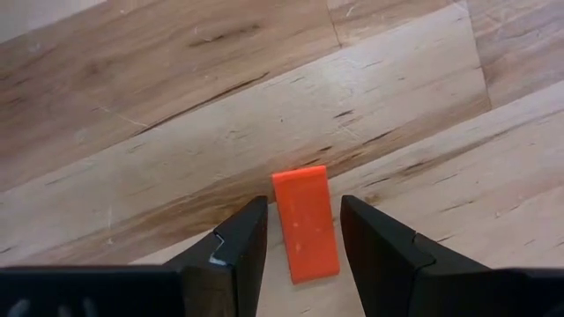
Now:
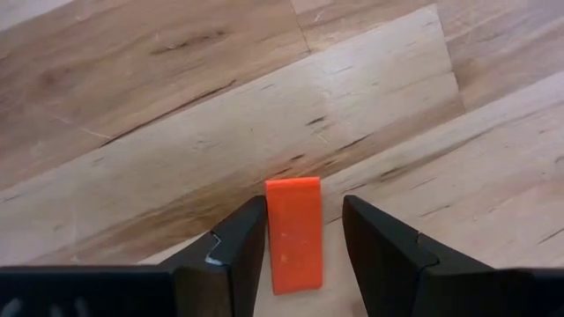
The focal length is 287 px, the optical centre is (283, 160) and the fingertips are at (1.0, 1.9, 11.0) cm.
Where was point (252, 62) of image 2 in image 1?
[284, 56]
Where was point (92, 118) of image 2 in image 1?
[131, 107]
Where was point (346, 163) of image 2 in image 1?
[372, 156]
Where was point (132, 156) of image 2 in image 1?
[167, 144]
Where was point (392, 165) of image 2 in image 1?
[417, 160]
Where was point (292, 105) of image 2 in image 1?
[321, 98]
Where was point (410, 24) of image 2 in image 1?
[439, 20]
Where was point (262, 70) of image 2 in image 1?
[293, 63]
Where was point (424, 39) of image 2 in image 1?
[453, 35]
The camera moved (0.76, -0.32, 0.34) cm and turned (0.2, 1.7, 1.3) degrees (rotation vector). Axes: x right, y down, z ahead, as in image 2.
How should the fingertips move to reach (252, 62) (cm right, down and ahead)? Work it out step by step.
In image 1: (284, 56)
Lens distortion: small
With the camera's turn undone = (284, 56) rotated by (-0.2, -1.7, -1.3) degrees = (273, 57)
Disparity in x = 273 - 252 = 21 px
Pixels from centre = 273 - 283 = -10 px
Depth = (focal length * move right - pixels from centre * move ahead) / disparity = (287 * 0.76 - (-10) * 0.34) / 21 = (218.12 - (-3.4)) / 21 = 221.52 / 21 = 10.5 cm
Right of the camera = (x - centre x) * depth / focal length = (252 - 283) * 10.5 / 287 = -1.1 cm
Down from the camera = (y - centre y) * depth / focal length = (62 - 160) * 10.5 / 287 = -3.6 cm
From the fingertips = (right, down, depth) - fingertips = (-1.1, -3.6, 10.5) - (1.0, 1.9, 11.0) = (-2.1, -5.5, -0.5) cm
Would the fingertips close on that exact spot? no
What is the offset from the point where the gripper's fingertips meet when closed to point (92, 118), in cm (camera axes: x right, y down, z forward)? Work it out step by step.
In image 1: (131, 107)
Lens distortion: small
With the camera's turn undone = (131, 107) rotated by (-0.2, -1.7, -1.3) degrees = (119, 111)
Disparity in x = 119 - 92 = 27 px
Pixels from centre = 119 - 283 = -164 px
Depth = (focal length * move right - pixels from centre * move ahead) / disparity = (287 * 0.76 - (-164) * 0.34) / 27 = (218.12 - (-55.76)) / 27 = 273.88 / 27 = 10.1 cm
Right of the camera = (x - centre x) * depth / focal length = (92 - 283) * 10.1 / 287 = -6.7 cm
Down from the camera = (y - centre y) * depth / focal length = (118 - 160) * 10.1 / 287 = -1.5 cm
From the fingertips = (right, down, depth) - fingertips = (-6.7, -1.5, 10.1) - (1.0, 1.9, 11.0) = (-7.7, -3.4, -0.9) cm
Would the fingertips close on that exact spot? no
